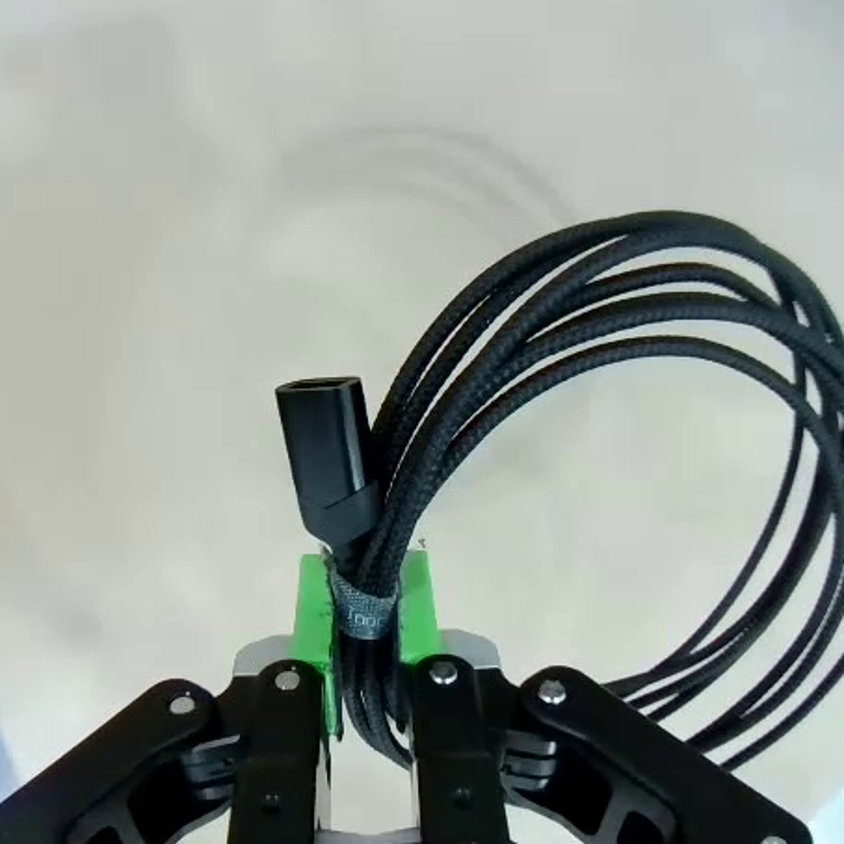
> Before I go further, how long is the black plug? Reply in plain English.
Roughly 3.6 centimeters at its longest.
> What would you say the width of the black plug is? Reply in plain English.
Approximately 1.6 centimeters.
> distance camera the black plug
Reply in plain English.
It's roughly 12.5 centimeters from the lens.
